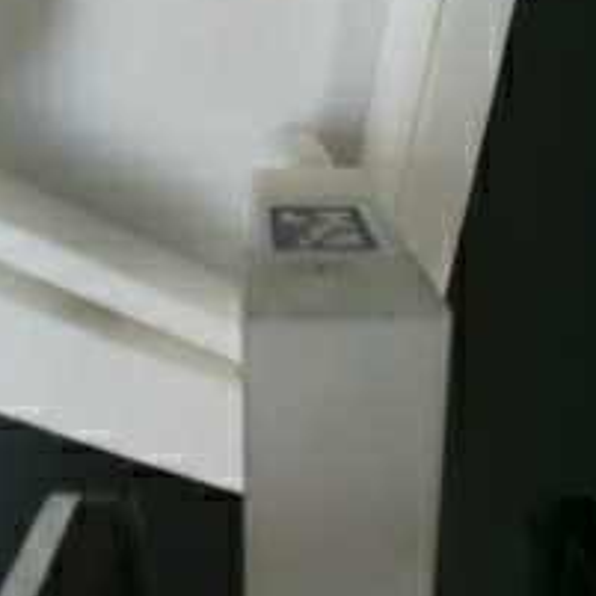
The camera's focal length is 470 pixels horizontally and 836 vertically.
What is the distance between the camera and the leg @ (345, 372)? Answer in inches. Leave out the unit.
2.9
Quick one: depth of the spot at (235, 422)? Answer in inches. Leave out the unit.
5.7
How far into the scene is the spot at (19, 443), counting from the camera? Answer in inches. Leave out the unit.
6.4
Is the spot at (398, 437) farther from the camera than the spot at (10, 354)?
No
